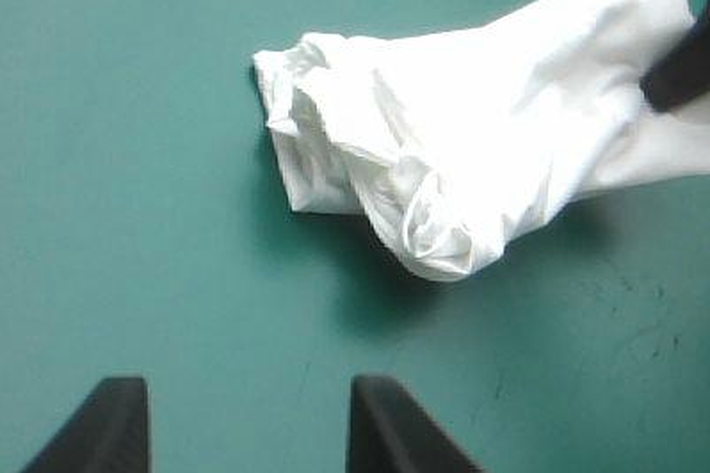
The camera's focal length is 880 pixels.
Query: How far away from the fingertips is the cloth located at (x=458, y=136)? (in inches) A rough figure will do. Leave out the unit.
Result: 15
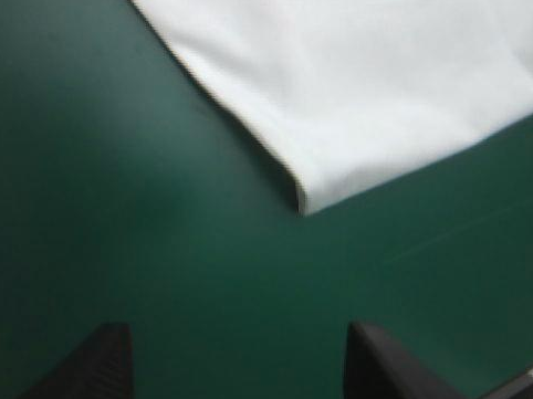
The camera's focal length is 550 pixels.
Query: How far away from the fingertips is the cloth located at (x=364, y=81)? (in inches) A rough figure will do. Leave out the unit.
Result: 6
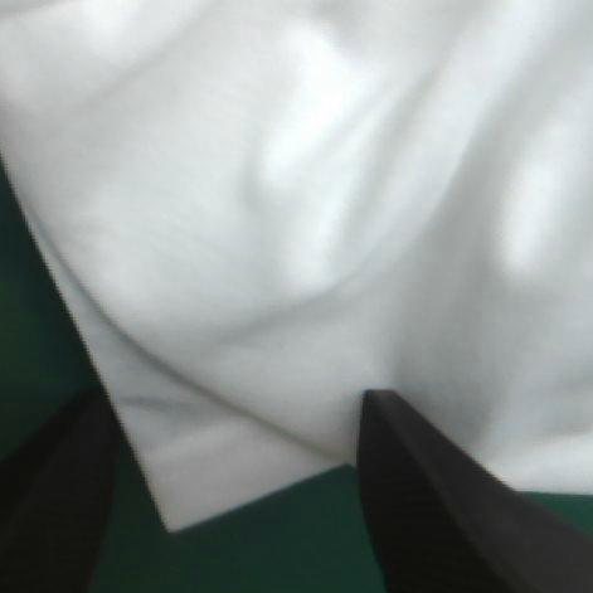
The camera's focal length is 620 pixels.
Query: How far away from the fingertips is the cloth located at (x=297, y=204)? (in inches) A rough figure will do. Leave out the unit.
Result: 2
